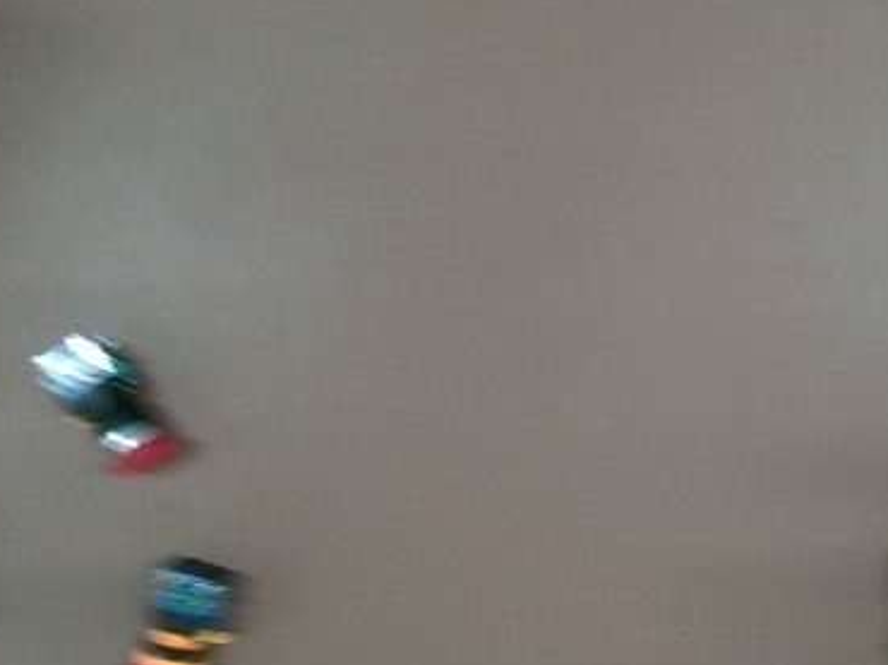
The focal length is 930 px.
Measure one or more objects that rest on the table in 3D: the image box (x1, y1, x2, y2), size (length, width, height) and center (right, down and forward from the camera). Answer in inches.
small toy figure: [31, 334, 182, 475], [3.4, 1.7, 1.0], [-7.4, 1.7, 22.5] in

